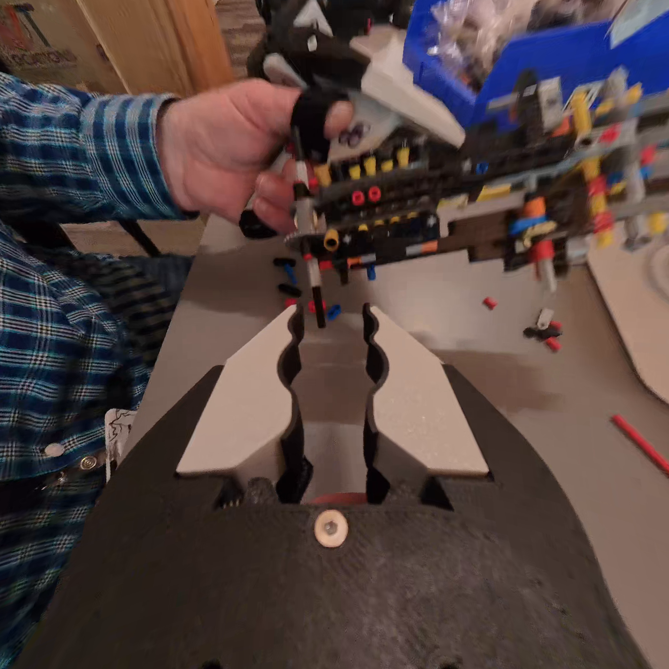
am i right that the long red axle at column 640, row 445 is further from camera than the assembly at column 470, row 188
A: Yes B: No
A
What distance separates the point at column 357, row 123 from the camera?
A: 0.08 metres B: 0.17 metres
B
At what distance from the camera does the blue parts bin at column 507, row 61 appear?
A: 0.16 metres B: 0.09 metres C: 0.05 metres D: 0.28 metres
D
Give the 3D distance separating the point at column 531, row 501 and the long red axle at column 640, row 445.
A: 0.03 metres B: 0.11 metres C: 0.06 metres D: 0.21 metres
D
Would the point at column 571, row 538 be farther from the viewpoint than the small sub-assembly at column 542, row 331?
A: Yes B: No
B
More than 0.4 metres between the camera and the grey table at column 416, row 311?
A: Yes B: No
B
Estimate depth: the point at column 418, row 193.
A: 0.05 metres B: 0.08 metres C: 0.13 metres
C
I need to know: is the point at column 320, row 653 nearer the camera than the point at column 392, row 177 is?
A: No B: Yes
B
